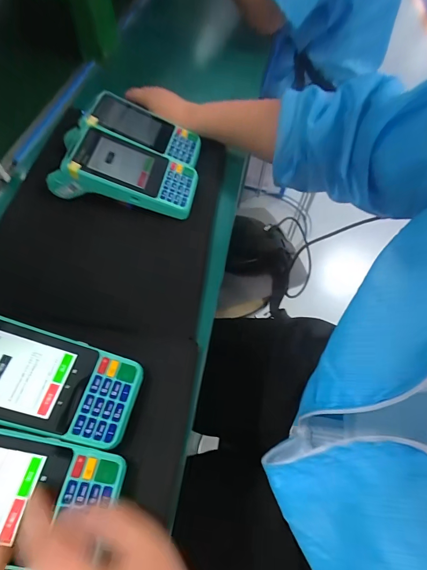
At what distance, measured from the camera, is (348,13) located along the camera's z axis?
2.030 ft

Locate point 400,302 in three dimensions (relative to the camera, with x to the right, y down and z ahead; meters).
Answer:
(0.133, 0.013, 0.223)

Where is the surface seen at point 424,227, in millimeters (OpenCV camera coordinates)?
(150, -41, 223)

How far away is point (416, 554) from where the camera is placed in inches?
6.29

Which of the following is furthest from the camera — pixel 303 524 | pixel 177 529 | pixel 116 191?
pixel 177 529

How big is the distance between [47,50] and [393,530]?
35.60 inches

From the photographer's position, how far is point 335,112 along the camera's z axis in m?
0.324

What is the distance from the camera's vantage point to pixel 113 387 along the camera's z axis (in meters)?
0.264

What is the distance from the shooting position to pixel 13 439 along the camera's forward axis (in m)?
0.223

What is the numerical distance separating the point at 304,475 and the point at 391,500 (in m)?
0.052

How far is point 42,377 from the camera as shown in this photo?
9.83 inches

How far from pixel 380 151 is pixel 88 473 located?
0.361 meters

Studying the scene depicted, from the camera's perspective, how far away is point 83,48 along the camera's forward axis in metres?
0.608

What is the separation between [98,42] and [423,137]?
0.611 m

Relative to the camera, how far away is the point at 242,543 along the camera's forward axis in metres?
0.398

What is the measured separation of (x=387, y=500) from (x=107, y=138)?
432 millimetres

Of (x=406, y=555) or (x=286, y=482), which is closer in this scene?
(x=406, y=555)

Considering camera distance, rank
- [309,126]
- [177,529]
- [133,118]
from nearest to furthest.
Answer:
[309,126] < [177,529] < [133,118]

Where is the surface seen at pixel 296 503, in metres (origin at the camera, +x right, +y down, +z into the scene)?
(0.057, 0.151, 0.217)

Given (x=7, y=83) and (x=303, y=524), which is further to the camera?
(x=7, y=83)

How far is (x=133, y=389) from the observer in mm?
270

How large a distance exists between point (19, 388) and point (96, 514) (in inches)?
4.51

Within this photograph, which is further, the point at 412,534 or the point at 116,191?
the point at 116,191
